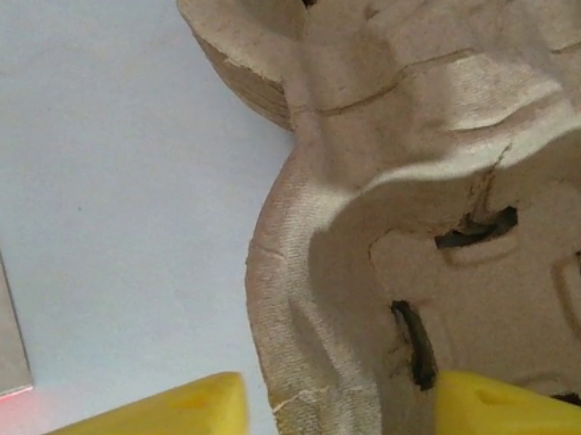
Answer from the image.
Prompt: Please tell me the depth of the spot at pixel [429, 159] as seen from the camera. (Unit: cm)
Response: ~10.3 centimeters

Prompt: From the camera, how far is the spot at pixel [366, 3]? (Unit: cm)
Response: ~14.2 centimeters

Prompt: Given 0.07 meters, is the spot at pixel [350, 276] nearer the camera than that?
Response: no

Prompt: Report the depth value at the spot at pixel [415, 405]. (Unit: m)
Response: ~0.126 meters

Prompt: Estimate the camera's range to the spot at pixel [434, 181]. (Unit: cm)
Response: ~10.6 centimeters

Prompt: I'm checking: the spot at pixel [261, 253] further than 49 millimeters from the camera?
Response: yes

